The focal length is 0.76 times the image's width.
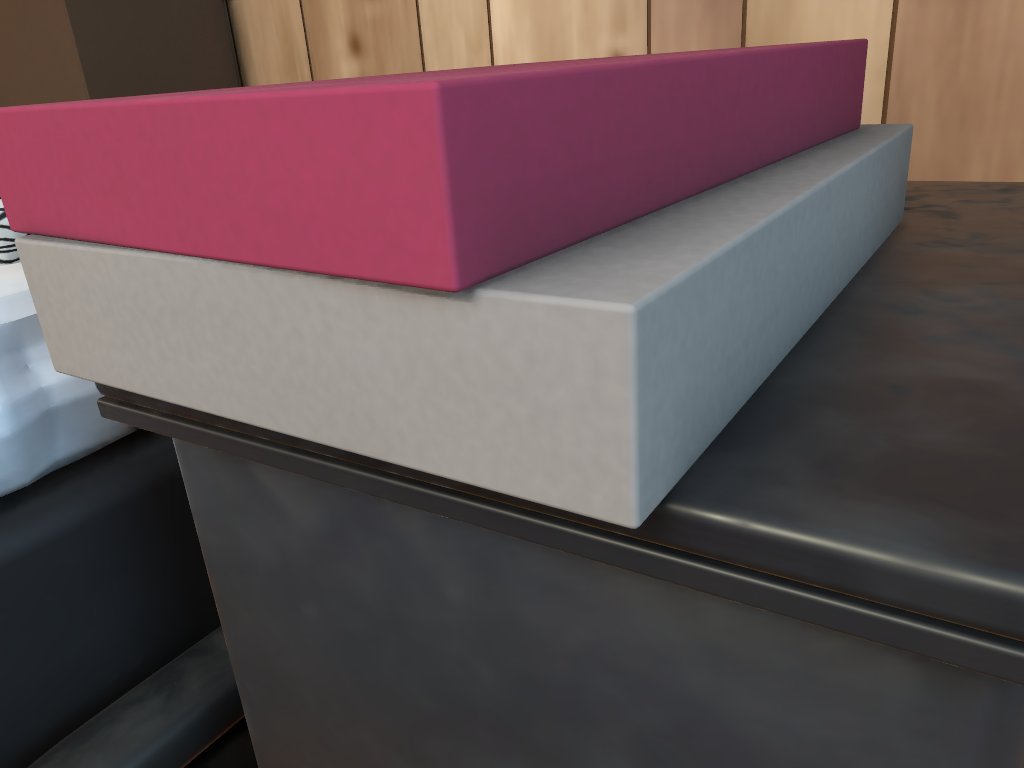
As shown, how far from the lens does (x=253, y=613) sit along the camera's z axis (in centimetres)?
38.8

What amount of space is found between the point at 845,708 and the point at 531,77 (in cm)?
19.6

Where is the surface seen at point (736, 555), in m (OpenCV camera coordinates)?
(0.059, 0.045, 0.209)

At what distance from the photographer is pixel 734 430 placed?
0.818 feet

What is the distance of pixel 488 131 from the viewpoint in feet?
0.640

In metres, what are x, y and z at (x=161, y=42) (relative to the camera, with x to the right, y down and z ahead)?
(-0.466, -0.454, 1.049)

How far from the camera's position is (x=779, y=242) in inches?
10.60

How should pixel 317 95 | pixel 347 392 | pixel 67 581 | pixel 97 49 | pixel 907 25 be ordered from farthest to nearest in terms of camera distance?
1. pixel 97 49
2. pixel 907 25
3. pixel 67 581
4. pixel 347 392
5. pixel 317 95

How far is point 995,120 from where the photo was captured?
0.687m

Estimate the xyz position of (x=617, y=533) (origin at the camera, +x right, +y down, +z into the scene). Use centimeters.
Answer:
(3.1, 4.4, 23.3)

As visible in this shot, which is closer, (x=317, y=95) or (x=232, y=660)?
(x=317, y=95)

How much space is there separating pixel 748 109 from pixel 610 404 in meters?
0.196

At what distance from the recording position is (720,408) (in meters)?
0.242

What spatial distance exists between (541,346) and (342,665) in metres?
0.232

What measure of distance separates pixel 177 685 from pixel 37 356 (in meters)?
0.260

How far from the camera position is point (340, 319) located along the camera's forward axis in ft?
0.763

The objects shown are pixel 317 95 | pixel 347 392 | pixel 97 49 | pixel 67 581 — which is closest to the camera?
pixel 317 95

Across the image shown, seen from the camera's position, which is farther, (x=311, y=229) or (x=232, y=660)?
(x=232, y=660)

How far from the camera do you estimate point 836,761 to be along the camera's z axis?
0.766 feet

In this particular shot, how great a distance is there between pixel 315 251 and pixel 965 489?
0.615 ft

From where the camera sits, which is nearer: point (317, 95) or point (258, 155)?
point (317, 95)

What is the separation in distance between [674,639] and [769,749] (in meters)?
0.044

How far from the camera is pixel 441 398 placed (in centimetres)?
22.1
